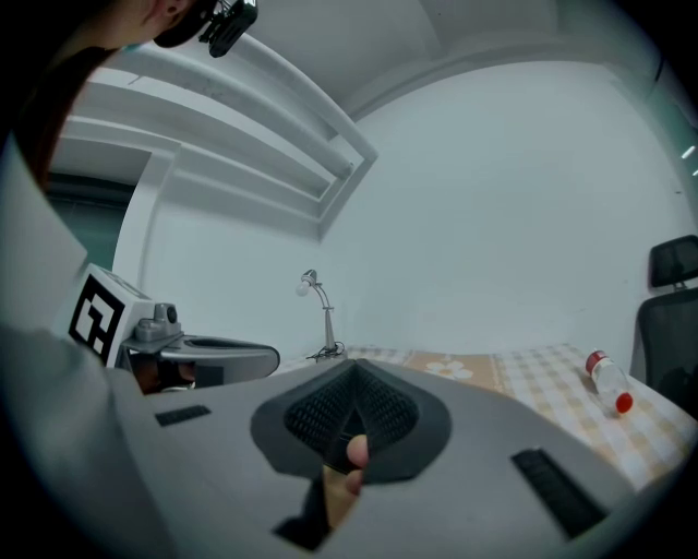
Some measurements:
Q1. Tell me the distance from the camera to point (305, 226).
a. 1063 millimeters
b. 598 millimeters
c. 336 millimeters
A1. a.

Q2. Estimate the extra distance from the camera to point (293, 149) compared with point (307, 273).
a. 145 millimeters
b. 204 millimeters
c. 286 millimeters
A2. c.

Q3. What's the distance from my viewpoint to point (374, 165)?
a. 896 millimeters
b. 2460 millimeters
c. 1485 millimeters
A3. a.

Q4. Nearer to camera: point (265, 360), or point (337, 247)?
a. point (337, 247)
b. point (265, 360)
A4. b.

Q5. How much distance separates the camera from point (488, 226)?
a. 1084 millimeters
b. 2178 millimeters
c. 539 millimeters
A5. c.

